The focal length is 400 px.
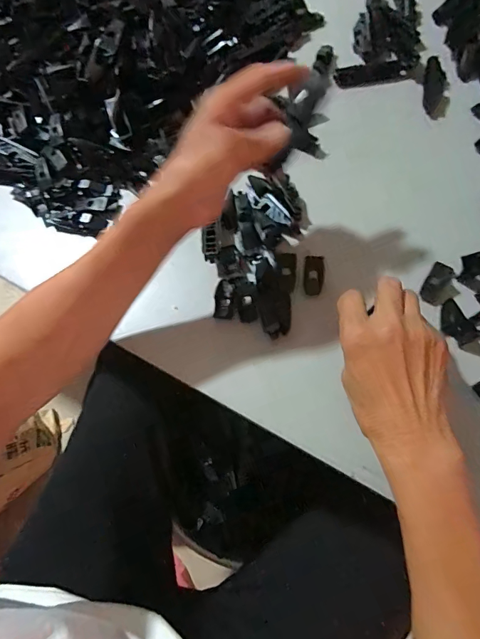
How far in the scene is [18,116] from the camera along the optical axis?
1.547 ft

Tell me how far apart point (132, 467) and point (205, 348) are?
0.781 feet

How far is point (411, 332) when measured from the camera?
273mm

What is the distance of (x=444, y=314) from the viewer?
0.35m

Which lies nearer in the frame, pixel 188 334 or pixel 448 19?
pixel 188 334

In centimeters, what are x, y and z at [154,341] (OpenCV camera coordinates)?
(-8.0, 2.0, 36.9)

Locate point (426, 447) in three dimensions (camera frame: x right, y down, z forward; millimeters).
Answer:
(119, 82, 254)

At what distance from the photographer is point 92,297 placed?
0.30 metres

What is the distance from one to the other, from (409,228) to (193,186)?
0.779 feet

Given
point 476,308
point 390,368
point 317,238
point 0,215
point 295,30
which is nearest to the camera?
point 390,368

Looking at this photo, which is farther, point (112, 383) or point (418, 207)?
point (112, 383)

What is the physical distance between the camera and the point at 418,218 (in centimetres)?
40.7

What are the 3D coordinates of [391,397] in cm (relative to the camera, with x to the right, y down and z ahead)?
(10.2, 5.2, 26.7)

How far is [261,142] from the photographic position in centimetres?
28.6

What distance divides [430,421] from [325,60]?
0.45m

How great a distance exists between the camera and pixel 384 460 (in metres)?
0.27

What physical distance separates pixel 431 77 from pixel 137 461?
58.8 centimetres

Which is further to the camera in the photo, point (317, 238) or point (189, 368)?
point (317, 238)

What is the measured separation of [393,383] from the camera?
0.27m

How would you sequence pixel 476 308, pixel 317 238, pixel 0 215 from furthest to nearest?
pixel 0 215
pixel 317 238
pixel 476 308

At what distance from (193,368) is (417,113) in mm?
381

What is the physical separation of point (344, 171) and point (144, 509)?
466 mm

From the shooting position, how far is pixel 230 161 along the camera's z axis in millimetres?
278
